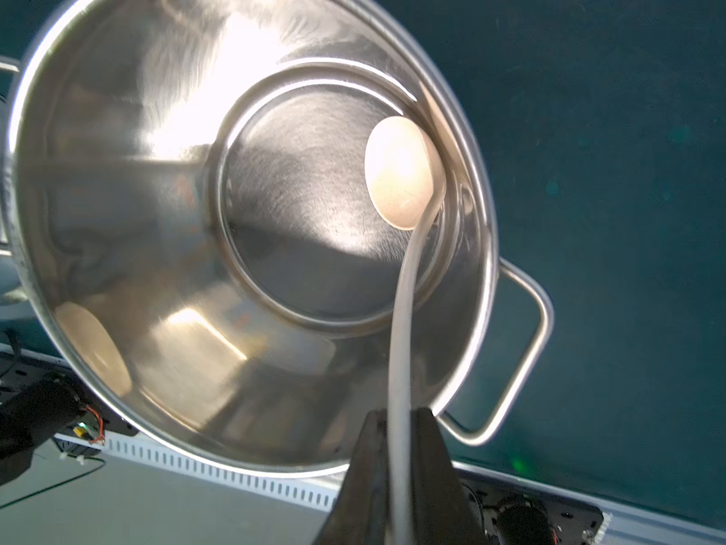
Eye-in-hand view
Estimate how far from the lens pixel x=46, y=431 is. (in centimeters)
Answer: 40.0 cm
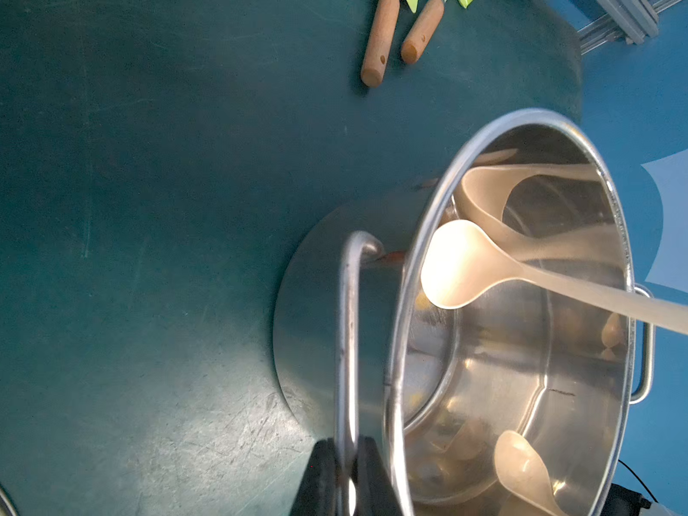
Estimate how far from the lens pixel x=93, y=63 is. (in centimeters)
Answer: 19.0 cm
